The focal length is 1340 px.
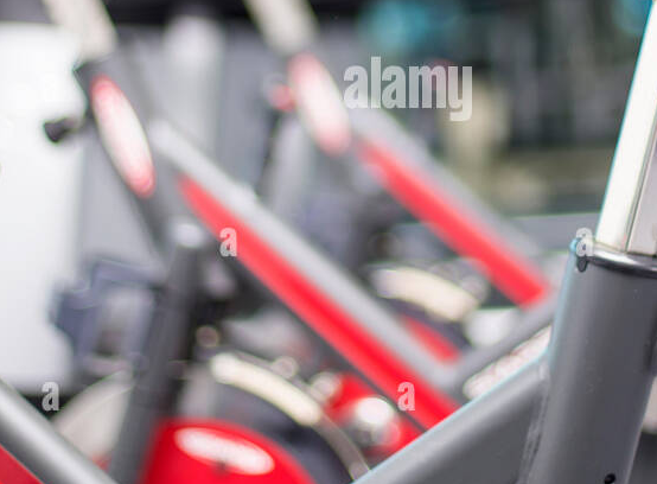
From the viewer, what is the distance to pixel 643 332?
1.21 metres

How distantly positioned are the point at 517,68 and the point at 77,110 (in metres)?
7.59

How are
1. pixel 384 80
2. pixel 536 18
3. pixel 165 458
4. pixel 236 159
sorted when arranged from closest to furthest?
pixel 165 458
pixel 236 159
pixel 384 80
pixel 536 18

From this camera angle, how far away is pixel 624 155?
3.96 ft

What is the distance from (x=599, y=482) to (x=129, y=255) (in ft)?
6.66

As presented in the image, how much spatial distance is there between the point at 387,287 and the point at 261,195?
610 millimetres

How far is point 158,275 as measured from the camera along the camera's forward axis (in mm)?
2095

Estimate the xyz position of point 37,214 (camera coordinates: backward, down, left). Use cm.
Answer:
(-295, -6, 63)

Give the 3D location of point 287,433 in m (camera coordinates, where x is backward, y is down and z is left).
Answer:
(-2.11, 0.30, 0.06)

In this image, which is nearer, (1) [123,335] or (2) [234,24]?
(1) [123,335]

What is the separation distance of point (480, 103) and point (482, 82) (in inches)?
16.5

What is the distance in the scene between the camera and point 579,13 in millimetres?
9816

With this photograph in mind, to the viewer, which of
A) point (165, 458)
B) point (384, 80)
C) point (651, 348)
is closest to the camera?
point (651, 348)

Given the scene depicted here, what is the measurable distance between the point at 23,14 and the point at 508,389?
188cm

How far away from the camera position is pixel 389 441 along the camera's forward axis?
2448 mm

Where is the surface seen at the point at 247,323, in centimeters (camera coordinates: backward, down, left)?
(-261, 15, 16)

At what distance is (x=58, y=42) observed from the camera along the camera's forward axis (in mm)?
2885

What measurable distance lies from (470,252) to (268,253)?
0.83 m

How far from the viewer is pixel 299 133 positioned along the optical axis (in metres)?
3.79

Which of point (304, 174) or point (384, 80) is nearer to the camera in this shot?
point (304, 174)

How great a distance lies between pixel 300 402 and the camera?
2.14 metres

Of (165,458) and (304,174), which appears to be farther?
(304,174)

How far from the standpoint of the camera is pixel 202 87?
3241 mm
